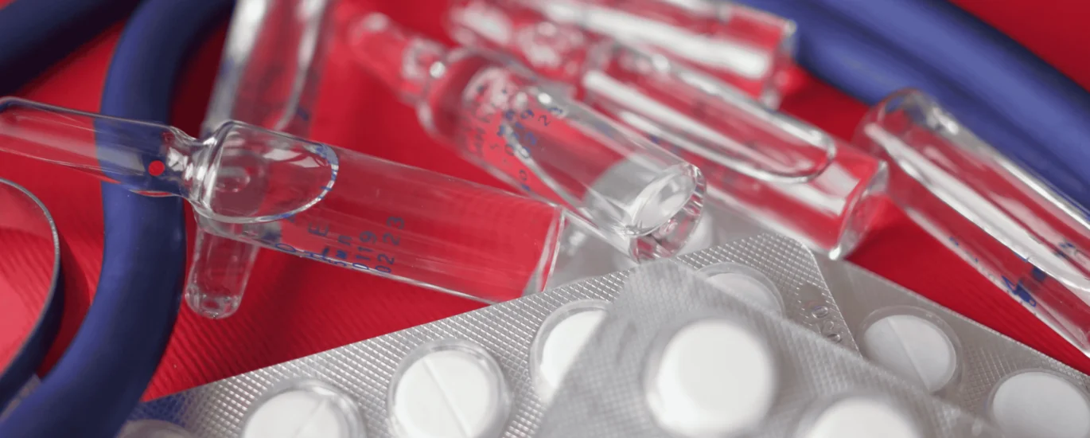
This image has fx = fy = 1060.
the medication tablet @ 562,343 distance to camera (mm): 102
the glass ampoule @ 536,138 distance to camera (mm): 117
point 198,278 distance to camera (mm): 110
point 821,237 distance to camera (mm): 115
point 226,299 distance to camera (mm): 111
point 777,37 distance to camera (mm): 123
